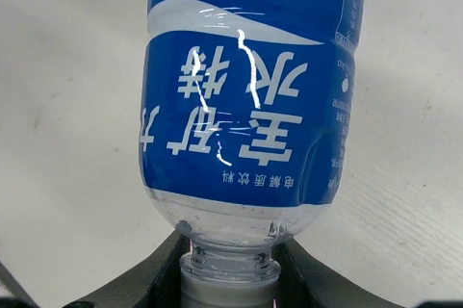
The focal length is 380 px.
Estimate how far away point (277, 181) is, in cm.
8.8
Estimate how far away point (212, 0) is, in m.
0.086
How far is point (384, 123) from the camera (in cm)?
26.8
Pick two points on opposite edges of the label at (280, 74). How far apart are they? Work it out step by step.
Actual size ≈ 5.3 cm
Opposite edges: (146, 63), (354, 80)
Size in the image = √((354 − 146)² + (80 − 63)²) = 209 px
